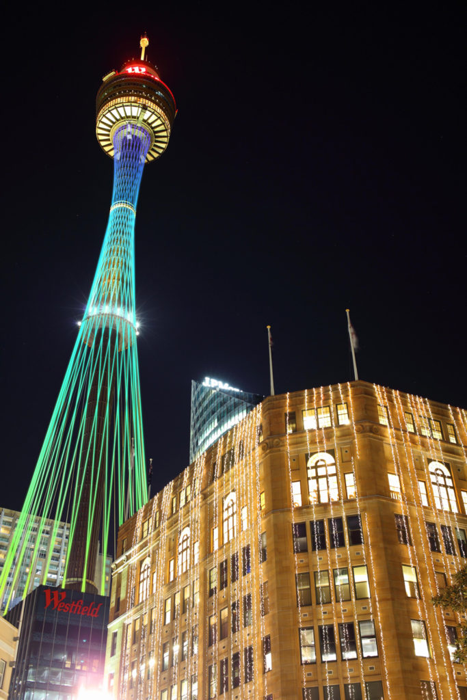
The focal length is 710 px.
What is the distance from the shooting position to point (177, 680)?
235ft

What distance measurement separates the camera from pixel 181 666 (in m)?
71.8

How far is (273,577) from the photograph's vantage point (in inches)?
2376

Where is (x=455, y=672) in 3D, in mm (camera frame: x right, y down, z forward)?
(17142, 24999, 55125)

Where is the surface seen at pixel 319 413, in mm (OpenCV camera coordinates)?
(8261, 6065, 68312)

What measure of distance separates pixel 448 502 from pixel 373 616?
14958 millimetres

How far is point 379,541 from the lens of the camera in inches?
2336

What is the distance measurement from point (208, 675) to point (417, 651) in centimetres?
2186

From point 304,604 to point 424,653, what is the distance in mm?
9925

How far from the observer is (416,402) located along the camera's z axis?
70.4 meters

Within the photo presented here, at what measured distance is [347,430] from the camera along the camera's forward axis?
217 ft

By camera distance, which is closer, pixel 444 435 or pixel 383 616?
pixel 383 616

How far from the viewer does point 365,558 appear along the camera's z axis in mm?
59094

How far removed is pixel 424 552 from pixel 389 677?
1155cm

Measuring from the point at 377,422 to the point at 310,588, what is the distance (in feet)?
53.8

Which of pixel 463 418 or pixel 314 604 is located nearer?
pixel 314 604

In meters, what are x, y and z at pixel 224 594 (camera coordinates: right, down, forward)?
(-0.86, 23.53, 68.56)

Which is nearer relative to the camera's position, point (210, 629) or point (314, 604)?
point (314, 604)

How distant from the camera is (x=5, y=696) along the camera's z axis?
54062 millimetres

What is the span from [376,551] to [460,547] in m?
9.40

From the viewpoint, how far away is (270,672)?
5734 cm
